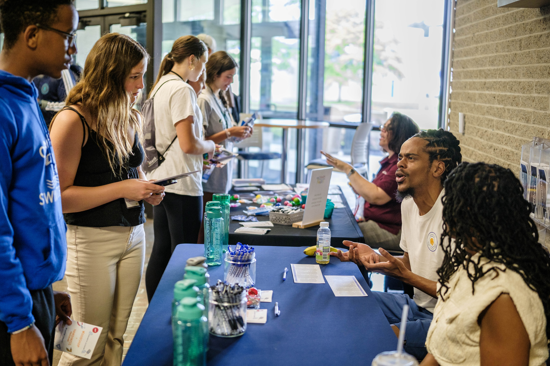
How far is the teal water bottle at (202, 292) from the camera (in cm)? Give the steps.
Edge pixels: (194, 266), (206, 317)
Real size ≈ 12.6 cm
Size in pixels = √((206 − 194)² + (317 − 266)²) = 52 px
Focal length ≈ 500 px
Depth = focal length × real size ÷ size in pixels = 500 × 12.6 ÷ 52 = 121.2 cm
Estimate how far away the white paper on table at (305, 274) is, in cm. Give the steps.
Edge pixels: (292, 273), (321, 273)
Real size ≈ 11.8 cm
Size in pixels = 321 − 292 = 29 px
Depth = focal length × real size ÷ size in pixels = 500 × 11.8 ÷ 29 = 203.4 cm
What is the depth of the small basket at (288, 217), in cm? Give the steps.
Edge pixels: (269, 218), (303, 215)
Real size ≈ 19.0 cm
Size in pixels = √((303 − 269)² + (218 − 215)²) = 34 px
Depth = focal length × real size ÷ size in pixels = 500 × 19.0 ÷ 34 = 279.4 cm
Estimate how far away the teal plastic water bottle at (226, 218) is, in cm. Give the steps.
Edge pixels: (223, 193), (223, 251)
Real size ≈ 27.0 cm
Size in pixels = 251 − 193 = 58 px
Depth = focal length × real size ÷ size in pixels = 500 × 27.0 ÷ 58 = 232.8 cm
